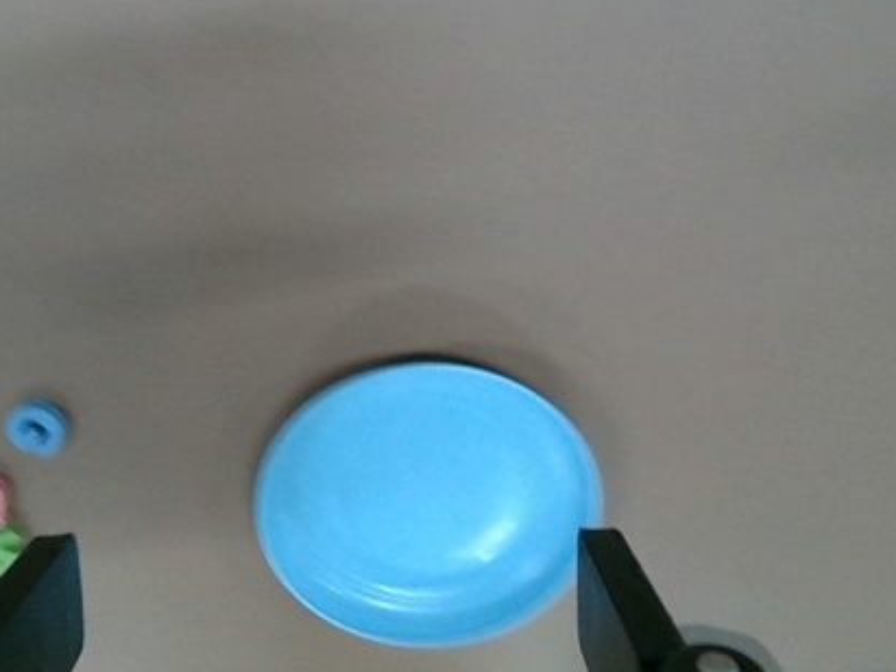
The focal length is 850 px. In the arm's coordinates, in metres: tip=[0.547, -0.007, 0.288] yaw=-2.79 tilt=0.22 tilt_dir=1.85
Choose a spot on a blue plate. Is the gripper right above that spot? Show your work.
Blue plate: at (426, 496)
Where the gripper would land: (366, 167)
Gap right in the image ≈ 0.033 m
Gap up in the image ≈ -0.202 m
Image right, in the arm's axes = (cos(yaw), sin(yaw)) = (cos(-2.79), sin(-2.79)) = (-0.939, -0.344)
Image up, in the arm's axes = (-sin(yaw), cos(yaw)) = (0.344, -0.939)
Move = gap right * image right + gap up * image up = 0.033 * (-0.939, -0.344) + (-0.202) * (0.344, -0.939) = (-0.100, 0.178) m
Goal = tip + move = (0.547, -0.007) + (-0.100, 0.178) = (0.447, 0.171) m
Length of the move = sqrt((-0.100)^2 + 0.178^2) = 0.204 m
Lined up (within 0.02 m)? 0.204 >= 0.02, so no
